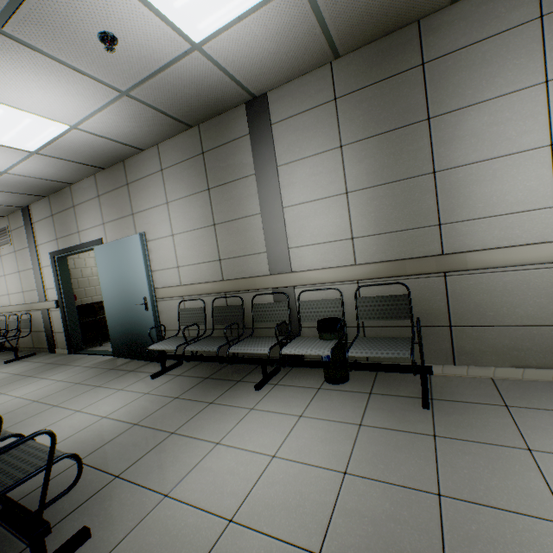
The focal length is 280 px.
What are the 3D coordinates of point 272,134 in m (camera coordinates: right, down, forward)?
(-0.05, -1.67, 3.26)

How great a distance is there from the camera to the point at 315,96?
2.98 meters

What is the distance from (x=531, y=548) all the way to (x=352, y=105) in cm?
335

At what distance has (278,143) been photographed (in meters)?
3.24

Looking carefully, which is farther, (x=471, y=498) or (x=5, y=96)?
(x=5, y=96)

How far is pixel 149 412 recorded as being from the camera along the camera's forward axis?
2.82 m

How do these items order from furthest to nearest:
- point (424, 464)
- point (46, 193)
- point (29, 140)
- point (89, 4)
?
point (46, 193) > point (29, 140) > point (89, 4) > point (424, 464)

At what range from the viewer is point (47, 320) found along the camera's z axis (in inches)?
243

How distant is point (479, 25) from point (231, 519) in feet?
13.1

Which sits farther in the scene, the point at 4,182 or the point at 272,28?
the point at 4,182

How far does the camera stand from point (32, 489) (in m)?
1.95

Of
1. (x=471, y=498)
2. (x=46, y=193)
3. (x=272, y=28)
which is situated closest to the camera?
(x=471, y=498)

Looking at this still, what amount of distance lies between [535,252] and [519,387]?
113cm

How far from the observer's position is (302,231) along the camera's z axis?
3230mm

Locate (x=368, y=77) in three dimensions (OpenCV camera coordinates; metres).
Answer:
(0.91, -1.97, 2.73)

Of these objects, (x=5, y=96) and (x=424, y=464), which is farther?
(x=5, y=96)

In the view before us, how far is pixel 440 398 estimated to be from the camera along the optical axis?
91.8 inches

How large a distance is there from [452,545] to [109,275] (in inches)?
207

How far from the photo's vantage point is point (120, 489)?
5.99 feet

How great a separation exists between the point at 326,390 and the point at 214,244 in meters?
2.34

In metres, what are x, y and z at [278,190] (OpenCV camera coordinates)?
(0.03, -1.02, 3.28)

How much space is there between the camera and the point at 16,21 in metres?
1.96

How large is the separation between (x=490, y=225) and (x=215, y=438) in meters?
2.96
